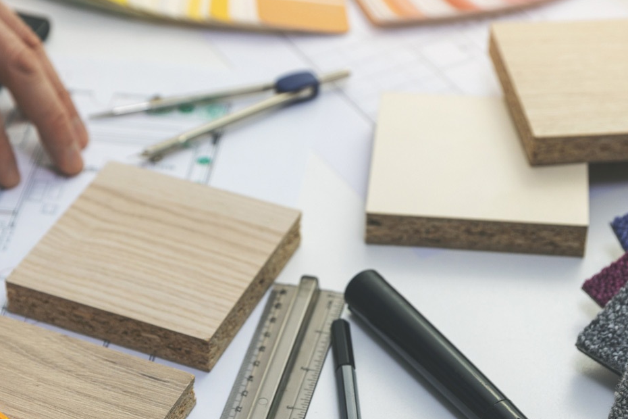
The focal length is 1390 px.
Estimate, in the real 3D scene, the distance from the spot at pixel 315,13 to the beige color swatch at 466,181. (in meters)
The spot at pixel 315,13 and the beige color swatch at 466,181 are 0.195 meters apart.
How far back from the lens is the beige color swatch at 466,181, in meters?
The beige color swatch at 466,181 appears at a camera distance of 0.664 meters.
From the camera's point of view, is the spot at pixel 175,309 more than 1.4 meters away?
no
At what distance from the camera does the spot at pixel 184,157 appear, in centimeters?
Along the camera's viewing axis, the spot at pixel 184,157 is 71.9 centimeters out.
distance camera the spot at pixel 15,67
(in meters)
Looking through the camera, the spot at pixel 15,67 is about 0.708 meters away.
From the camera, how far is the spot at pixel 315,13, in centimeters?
Looking through the camera, the spot at pixel 315,13 is about 81.5 centimeters away.
